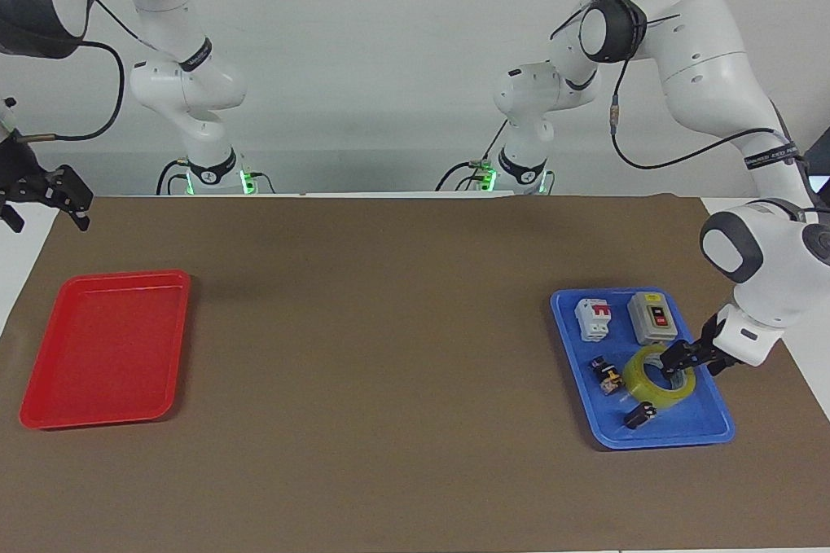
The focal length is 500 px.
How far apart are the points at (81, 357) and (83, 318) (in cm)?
9.4
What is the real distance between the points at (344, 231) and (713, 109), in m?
0.730
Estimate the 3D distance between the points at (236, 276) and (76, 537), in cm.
55.1
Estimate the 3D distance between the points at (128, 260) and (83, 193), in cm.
48.2
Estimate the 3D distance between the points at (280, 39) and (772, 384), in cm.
154.2
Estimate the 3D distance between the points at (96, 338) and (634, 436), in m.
1.036
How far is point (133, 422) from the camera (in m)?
0.884
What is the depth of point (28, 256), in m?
1.114
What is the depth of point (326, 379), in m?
0.955
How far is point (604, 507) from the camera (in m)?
0.828
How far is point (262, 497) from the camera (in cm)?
82.7
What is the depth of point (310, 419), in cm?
90.9
